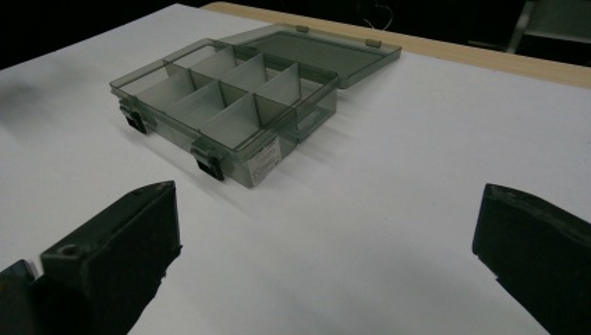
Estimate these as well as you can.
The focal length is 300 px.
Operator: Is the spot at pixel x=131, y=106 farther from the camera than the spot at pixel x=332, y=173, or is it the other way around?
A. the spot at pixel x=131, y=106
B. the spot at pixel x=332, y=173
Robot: A. the spot at pixel x=131, y=106
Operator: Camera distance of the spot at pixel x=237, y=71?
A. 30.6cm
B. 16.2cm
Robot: A. 30.6cm
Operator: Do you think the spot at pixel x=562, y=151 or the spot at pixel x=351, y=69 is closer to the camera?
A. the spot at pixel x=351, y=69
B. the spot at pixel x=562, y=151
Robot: B. the spot at pixel x=562, y=151
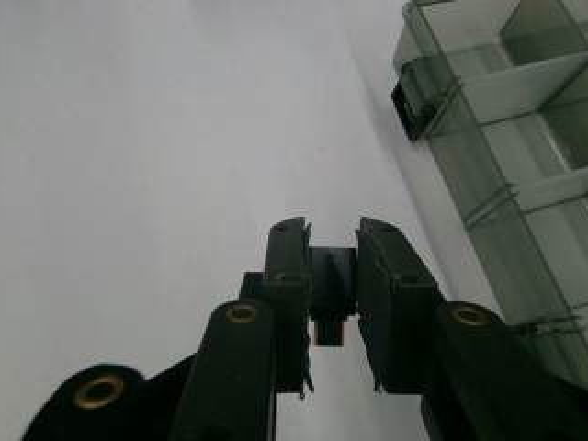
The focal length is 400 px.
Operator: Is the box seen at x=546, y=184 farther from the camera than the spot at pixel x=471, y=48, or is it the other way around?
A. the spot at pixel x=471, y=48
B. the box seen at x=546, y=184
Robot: A. the spot at pixel x=471, y=48
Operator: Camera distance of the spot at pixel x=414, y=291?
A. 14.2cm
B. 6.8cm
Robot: B. 6.8cm
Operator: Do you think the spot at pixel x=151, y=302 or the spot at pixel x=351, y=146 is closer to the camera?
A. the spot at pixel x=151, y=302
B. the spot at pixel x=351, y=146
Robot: A. the spot at pixel x=151, y=302
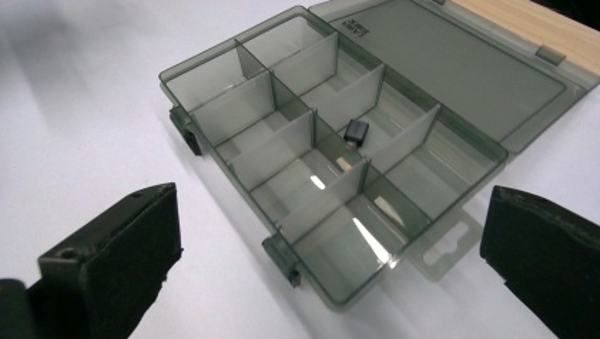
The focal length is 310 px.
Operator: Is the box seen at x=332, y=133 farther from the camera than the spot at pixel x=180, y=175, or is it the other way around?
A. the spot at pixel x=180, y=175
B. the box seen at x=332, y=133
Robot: A. the spot at pixel x=180, y=175
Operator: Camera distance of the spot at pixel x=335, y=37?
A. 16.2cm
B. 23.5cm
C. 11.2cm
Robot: B. 23.5cm
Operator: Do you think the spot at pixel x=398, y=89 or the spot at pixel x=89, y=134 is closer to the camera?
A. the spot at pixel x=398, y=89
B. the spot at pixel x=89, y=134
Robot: A. the spot at pixel x=398, y=89
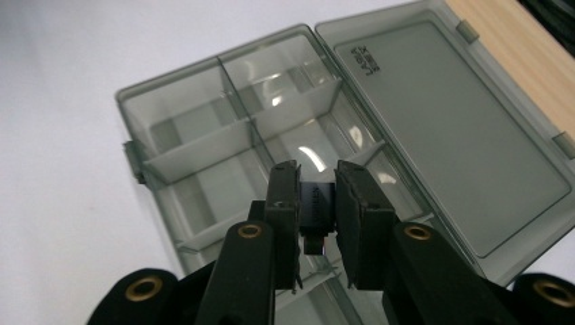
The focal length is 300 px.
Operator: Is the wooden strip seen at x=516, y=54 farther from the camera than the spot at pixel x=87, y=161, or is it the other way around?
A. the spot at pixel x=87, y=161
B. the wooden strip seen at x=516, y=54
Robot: B. the wooden strip seen at x=516, y=54
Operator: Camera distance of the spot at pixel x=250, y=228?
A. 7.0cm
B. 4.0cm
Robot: A. 7.0cm
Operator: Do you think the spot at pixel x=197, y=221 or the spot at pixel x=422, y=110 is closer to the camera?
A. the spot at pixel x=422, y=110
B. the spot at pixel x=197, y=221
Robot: B. the spot at pixel x=197, y=221
